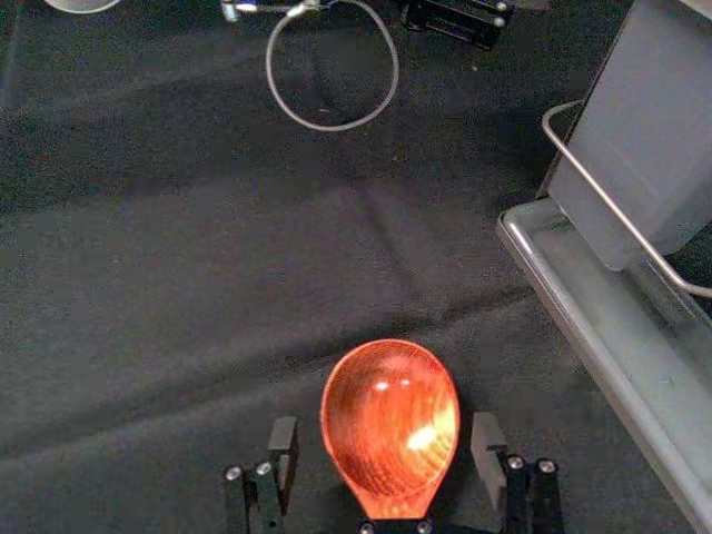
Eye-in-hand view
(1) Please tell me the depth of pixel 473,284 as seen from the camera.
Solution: 0.253 m
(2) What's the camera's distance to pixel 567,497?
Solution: 0.194 m
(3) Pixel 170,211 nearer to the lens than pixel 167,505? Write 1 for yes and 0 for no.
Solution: 0
